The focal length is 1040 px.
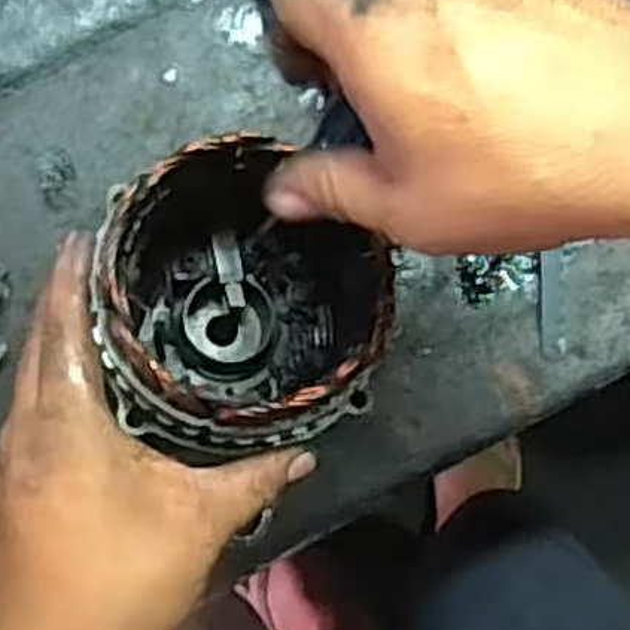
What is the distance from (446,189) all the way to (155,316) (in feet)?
0.87

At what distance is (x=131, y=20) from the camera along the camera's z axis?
0.56 metres

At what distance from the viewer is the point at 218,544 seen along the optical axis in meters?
0.42

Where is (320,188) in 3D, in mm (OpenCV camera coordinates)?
(2, -42, 337)

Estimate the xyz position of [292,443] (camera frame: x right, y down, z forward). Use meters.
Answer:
(-0.009, 0.054, 0.450)

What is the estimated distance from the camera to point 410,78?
0.938 ft

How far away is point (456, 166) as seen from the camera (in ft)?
0.94

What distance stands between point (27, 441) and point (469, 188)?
21.4cm

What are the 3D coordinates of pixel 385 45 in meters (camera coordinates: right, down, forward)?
(0.020, -0.077, 0.289)

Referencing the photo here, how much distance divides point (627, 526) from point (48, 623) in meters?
1.15

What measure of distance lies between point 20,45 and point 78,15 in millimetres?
36

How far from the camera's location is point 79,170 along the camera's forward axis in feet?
1.86

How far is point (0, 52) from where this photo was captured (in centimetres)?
55.9

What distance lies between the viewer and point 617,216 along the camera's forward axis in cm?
27.0

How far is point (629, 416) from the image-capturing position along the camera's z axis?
4.523ft

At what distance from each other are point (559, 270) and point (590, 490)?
2.995ft

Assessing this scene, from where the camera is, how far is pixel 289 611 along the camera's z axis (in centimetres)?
134.7

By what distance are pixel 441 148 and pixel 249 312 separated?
0.26 meters
